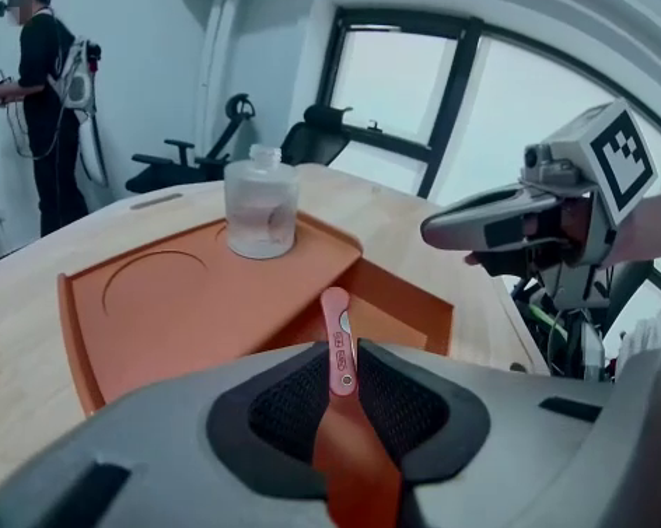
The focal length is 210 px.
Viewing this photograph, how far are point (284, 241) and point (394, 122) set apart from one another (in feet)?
4.539

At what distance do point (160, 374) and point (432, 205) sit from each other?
32.44 inches

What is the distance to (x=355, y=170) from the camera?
141.2 cm

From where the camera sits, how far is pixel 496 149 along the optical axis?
93.2cm

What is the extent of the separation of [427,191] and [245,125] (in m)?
1.381

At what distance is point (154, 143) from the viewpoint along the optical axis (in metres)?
1.258

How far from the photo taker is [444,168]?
44.60 inches

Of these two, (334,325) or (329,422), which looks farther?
(329,422)

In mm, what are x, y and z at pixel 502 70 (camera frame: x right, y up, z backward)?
(982, 1063, -691)

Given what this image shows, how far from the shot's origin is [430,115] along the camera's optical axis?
1.021m

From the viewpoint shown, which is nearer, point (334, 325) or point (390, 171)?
point (334, 325)

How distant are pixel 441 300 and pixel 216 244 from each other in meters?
0.228

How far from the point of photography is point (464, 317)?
27.2 centimetres

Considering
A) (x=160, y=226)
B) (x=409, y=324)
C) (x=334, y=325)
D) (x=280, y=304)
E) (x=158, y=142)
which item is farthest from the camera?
(x=158, y=142)

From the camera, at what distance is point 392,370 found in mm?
82

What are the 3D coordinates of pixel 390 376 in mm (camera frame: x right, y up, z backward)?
(25, -48, -84)

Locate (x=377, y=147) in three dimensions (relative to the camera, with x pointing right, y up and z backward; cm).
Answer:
(31.5, 77.5, -126.6)

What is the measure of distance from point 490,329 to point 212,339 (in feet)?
1.096

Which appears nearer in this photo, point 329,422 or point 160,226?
point 329,422

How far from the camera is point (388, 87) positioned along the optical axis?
1.050 metres

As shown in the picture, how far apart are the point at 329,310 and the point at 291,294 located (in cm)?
4.4

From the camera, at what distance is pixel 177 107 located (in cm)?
123.7

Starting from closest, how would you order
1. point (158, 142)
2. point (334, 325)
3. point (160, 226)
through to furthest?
point (334, 325) → point (160, 226) → point (158, 142)
